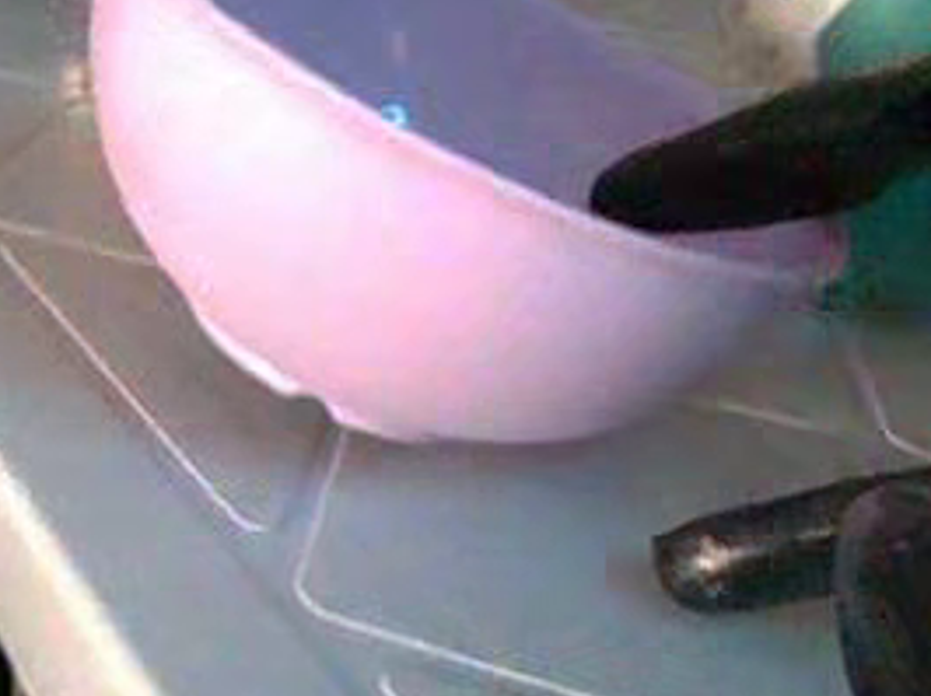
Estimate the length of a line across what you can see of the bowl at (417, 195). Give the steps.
Actual size ~ 11.5 cm
Endpoints: (92, 25), (724, 357)
Size in pixels = sqrt((724 - 92)**2 + (357 - 25)**2) = 714 px
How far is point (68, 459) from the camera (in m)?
0.255
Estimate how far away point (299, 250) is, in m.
0.212
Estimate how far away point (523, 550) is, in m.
0.240
